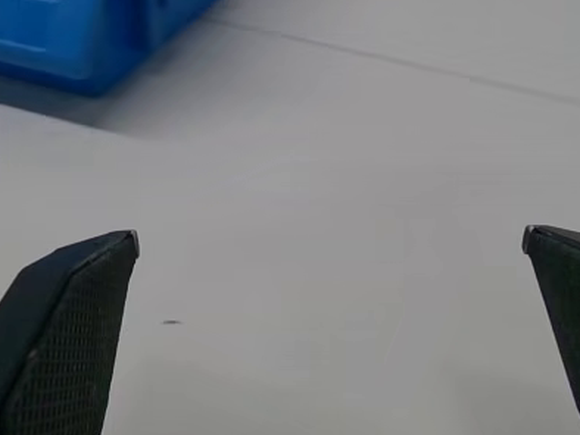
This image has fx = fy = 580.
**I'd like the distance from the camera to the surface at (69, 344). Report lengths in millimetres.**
Depth: 71 mm.

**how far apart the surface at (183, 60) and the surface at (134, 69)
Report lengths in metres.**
0.024 m

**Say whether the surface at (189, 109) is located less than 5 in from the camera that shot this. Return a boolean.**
False

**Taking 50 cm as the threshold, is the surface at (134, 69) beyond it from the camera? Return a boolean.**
False

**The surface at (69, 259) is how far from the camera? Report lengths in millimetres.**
About 81 mm from the camera.

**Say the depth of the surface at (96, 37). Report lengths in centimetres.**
The depth is 20.6 cm.

